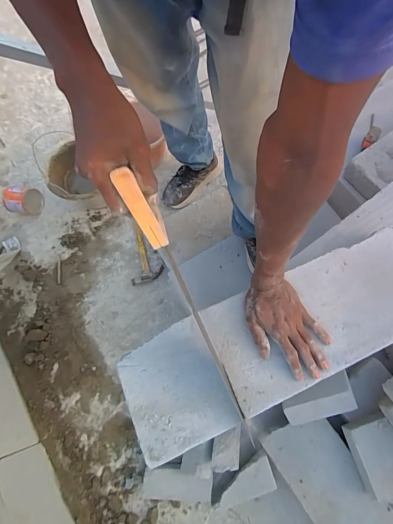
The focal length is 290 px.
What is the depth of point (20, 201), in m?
1.07
